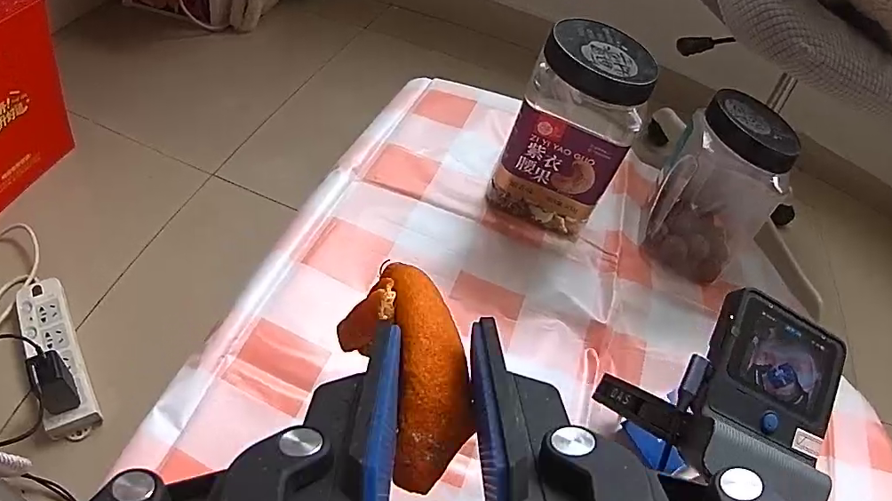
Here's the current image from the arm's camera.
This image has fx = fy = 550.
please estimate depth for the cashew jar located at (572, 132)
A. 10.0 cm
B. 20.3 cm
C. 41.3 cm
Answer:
C.
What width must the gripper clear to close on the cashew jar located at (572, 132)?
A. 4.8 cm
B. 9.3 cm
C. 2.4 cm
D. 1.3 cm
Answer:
B.
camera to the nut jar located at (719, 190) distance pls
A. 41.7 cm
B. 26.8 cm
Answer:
A.
